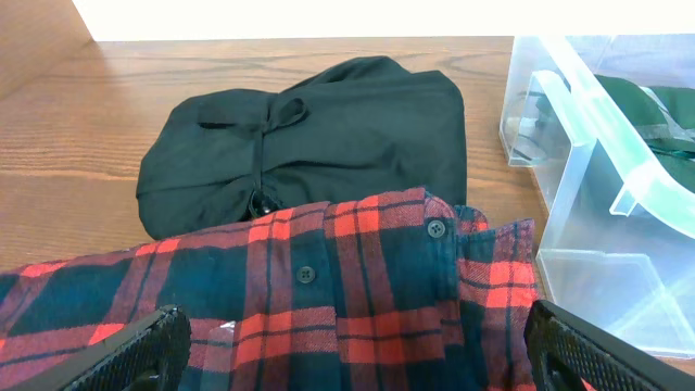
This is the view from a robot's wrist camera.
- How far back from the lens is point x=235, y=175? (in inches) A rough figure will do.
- Point x=235, y=175 sits about 11 in away.
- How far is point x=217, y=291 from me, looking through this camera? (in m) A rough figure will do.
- About 0.20 m from the camera.
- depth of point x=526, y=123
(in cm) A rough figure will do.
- Point x=526, y=123 sits about 29 cm away.
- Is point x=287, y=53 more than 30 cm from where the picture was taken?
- Yes.
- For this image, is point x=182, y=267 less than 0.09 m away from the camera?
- No.
